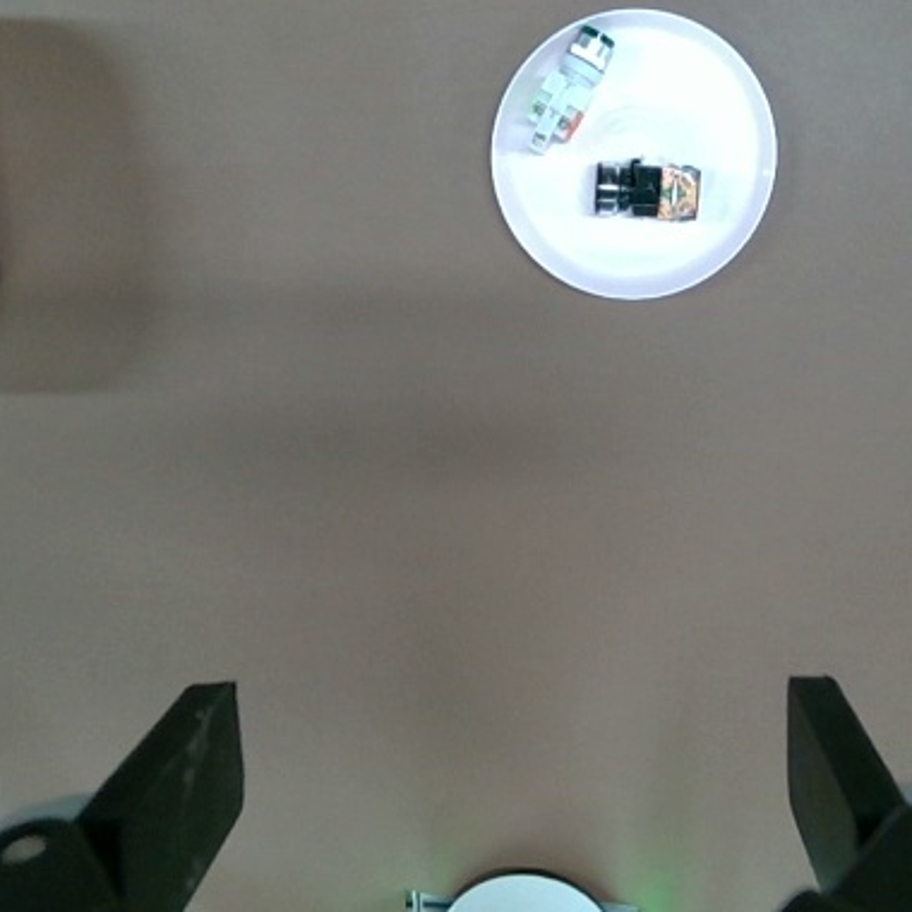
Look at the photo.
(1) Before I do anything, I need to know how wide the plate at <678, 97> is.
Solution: 0.184 m
